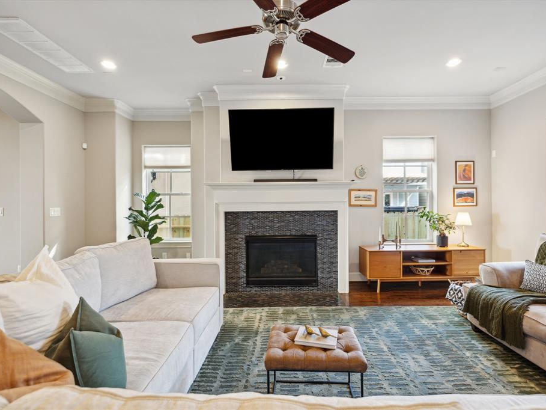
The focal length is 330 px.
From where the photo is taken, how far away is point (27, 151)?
4267 millimetres

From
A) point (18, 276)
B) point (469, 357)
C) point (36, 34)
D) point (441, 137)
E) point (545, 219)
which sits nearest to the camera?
point (18, 276)

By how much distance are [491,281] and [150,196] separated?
446 cm

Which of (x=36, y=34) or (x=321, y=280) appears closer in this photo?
(x=36, y=34)

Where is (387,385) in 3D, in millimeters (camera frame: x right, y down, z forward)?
(744, 1164, 2098)

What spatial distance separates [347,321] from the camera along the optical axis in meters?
3.25

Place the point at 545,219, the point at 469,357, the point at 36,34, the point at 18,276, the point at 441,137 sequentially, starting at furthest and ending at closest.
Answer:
the point at 441,137 → the point at 545,219 → the point at 36,34 → the point at 469,357 → the point at 18,276

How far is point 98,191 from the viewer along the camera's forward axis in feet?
16.8

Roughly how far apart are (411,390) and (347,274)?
2.34 metres

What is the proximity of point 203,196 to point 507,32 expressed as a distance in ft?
13.5

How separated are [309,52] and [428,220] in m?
2.97

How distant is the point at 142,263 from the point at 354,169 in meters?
3.31

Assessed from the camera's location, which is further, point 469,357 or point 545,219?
point 545,219

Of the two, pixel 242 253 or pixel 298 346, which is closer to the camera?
pixel 298 346

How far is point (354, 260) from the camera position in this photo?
16.1ft

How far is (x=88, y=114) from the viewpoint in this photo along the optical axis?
5.09 meters

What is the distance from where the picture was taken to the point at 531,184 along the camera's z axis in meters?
4.04

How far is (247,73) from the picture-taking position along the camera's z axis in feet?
12.9

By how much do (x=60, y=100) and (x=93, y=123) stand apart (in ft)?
1.92

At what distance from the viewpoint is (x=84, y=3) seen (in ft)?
8.46

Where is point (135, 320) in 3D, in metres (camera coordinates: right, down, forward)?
(-0.87, 0.73, 2.13)

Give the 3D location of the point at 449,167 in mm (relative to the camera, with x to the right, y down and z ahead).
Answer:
(2700, -573, 4915)

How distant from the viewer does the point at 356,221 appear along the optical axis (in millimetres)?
4912
